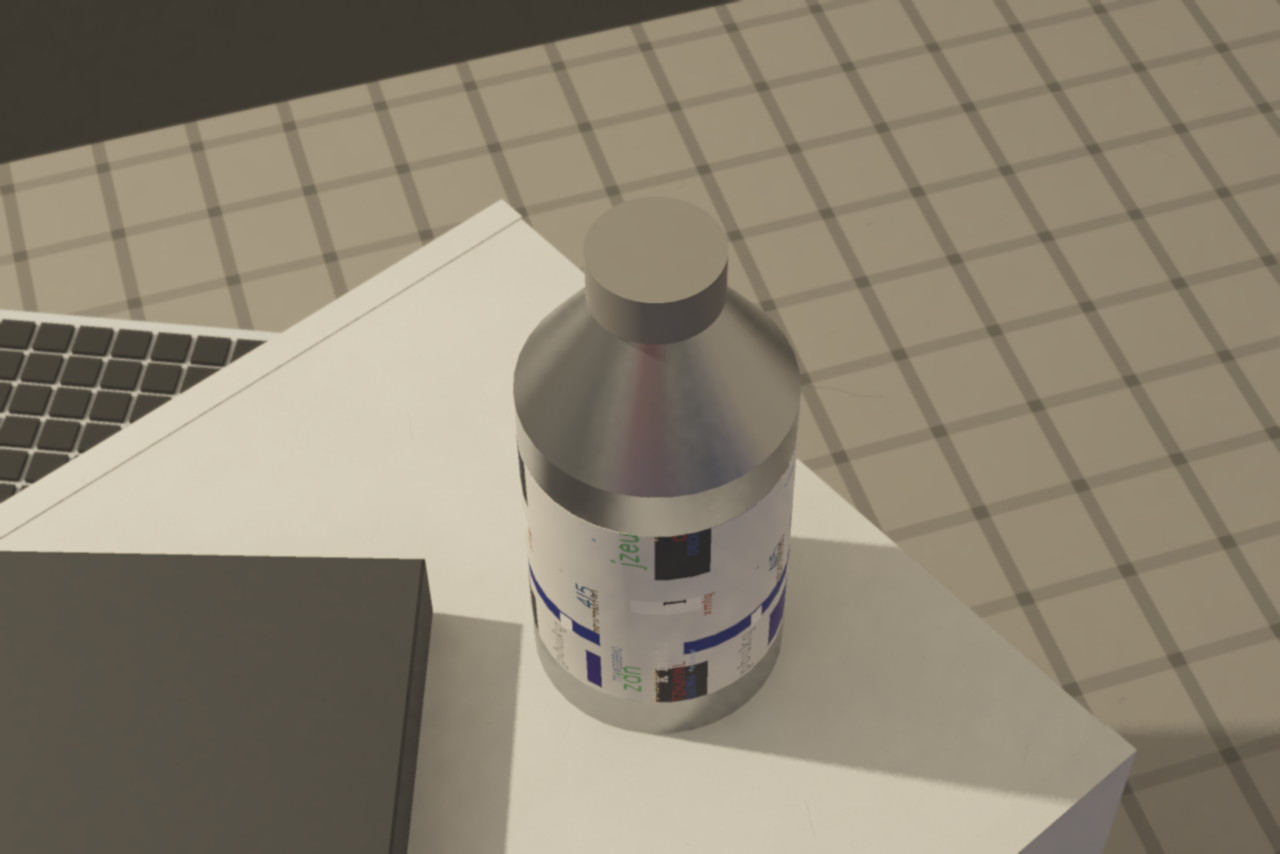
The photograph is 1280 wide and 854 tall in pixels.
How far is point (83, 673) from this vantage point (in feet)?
1.725

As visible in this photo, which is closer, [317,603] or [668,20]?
[317,603]

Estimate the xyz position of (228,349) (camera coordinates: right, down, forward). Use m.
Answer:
(-0.193, -0.036, 1.025)

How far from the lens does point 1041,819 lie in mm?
526

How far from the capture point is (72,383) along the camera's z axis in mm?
1011

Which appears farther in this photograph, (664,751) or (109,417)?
(109,417)

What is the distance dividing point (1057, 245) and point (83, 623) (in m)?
0.660

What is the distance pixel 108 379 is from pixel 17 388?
42mm

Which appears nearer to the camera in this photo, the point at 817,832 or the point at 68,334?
the point at 817,832

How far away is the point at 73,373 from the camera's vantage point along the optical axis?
3.328 feet

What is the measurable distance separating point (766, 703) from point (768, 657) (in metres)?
0.013

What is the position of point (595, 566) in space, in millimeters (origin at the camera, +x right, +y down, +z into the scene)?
(-10, 31, 490)

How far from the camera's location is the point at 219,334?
103.2cm

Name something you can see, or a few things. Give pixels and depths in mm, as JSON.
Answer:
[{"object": "bottle", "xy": [657, 476], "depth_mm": 463}]

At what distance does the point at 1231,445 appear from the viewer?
1003 millimetres

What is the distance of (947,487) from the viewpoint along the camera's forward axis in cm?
98.9

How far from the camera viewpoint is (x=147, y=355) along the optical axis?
40.34 inches

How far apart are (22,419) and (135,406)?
0.168 feet
